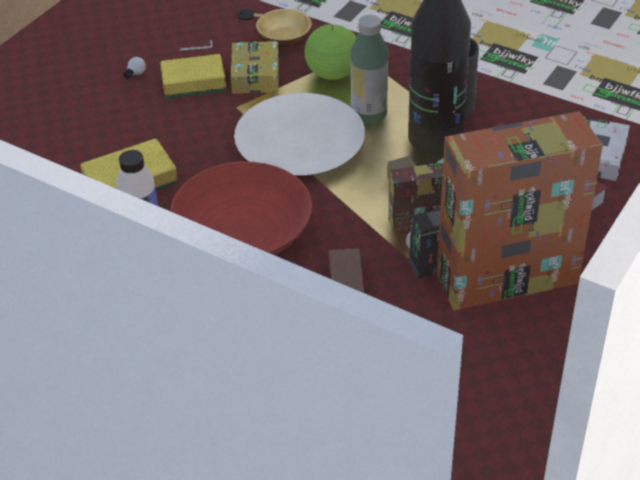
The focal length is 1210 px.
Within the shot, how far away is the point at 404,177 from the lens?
1.483 m

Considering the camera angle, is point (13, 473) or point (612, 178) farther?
point (612, 178)

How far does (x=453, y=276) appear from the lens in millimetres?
1406

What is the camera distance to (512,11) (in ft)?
11.480

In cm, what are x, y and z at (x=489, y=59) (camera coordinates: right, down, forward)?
(46.7, -49.8, 333.3)

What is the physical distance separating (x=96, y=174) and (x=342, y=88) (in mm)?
391

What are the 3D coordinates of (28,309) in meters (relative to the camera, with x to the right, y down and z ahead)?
(-0.243, 0.058, 1.007)

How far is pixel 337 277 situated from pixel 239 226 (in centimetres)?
17.0

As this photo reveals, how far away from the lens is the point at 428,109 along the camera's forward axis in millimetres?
1594

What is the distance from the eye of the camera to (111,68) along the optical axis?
1.805 m

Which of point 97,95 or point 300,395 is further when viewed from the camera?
point 97,95

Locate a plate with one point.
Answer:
[300, 133]

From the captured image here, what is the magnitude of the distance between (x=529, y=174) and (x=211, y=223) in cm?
43.8

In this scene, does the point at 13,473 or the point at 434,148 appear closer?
the point at 13,473

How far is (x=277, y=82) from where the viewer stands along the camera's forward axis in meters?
1.739

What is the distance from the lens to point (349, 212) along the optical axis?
1.564 metres

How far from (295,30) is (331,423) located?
3.590 ft

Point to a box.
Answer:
(254, 67)

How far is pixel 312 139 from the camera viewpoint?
5.466 feet
